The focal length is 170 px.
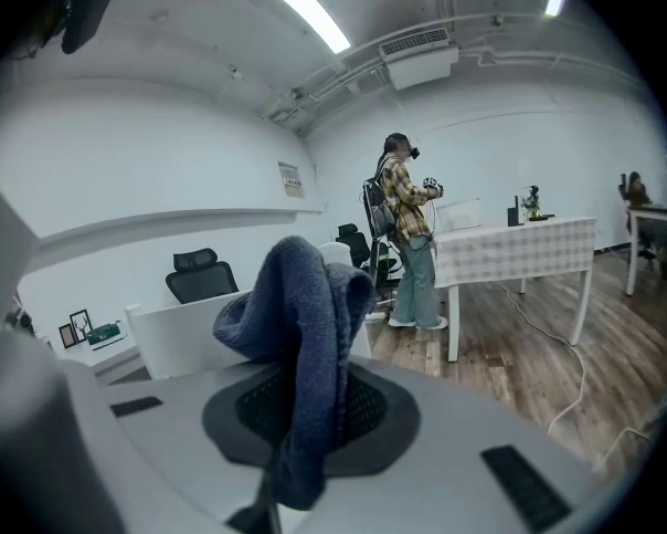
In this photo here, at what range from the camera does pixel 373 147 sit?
2177mm

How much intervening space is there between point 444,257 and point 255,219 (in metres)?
1.832

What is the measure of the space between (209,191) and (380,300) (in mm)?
2125

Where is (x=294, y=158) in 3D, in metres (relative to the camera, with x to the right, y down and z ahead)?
(-0.593, -1.713, 2.336)

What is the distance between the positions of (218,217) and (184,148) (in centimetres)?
73.2

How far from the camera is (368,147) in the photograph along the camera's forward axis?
2216 millimetres

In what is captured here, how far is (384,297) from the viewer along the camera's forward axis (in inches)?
78.22

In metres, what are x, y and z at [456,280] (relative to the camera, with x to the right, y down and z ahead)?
(0.602, 0.060, 0.723)

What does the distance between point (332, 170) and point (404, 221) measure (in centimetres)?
207.3

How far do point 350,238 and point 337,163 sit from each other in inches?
50.56

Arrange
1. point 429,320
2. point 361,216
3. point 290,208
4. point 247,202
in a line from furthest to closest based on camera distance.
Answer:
1. point 361,216
2. point 290,208
3. point 247,202
4. point 429,320

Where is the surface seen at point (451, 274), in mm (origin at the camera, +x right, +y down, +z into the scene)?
(571, 34, 728)

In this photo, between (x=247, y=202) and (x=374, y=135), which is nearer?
(x=247, y=202)

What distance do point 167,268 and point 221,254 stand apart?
50.2 cm

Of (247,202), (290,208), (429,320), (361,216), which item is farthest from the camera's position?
(361,216)

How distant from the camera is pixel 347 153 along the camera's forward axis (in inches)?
93.78

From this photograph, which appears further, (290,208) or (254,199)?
(290,208)

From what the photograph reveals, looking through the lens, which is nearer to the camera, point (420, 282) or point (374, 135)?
point (420, 282)

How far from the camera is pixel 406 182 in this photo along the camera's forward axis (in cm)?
94.1

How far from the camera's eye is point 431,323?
1.184 metres

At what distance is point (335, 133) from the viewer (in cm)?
236.6

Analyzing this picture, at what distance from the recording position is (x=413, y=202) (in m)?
0.969

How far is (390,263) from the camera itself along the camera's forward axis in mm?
2123
